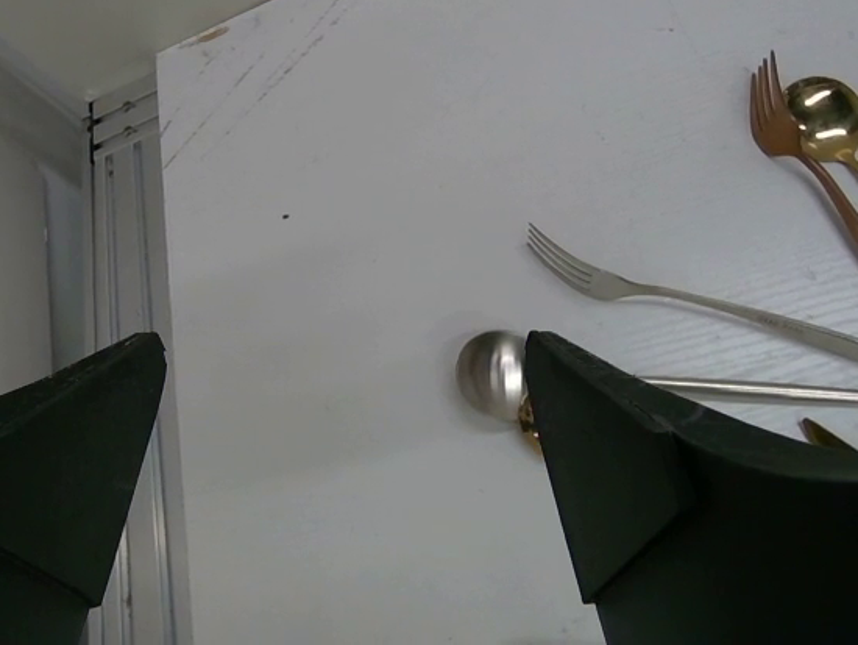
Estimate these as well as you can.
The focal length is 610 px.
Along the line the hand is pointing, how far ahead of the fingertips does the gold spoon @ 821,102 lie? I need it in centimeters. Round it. About 19 cm, forward only.
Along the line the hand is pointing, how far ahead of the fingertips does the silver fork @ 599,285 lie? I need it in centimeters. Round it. About 13 cm, forward only.
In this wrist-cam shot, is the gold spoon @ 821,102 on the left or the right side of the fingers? For the gold spoon @ 821,102, it's right.
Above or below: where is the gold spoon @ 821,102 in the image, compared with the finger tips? The gold spoon @ 821,102 appears above the finger tips in the image.
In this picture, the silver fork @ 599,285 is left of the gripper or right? Right, judging by the image.
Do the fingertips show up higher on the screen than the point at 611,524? Yes.
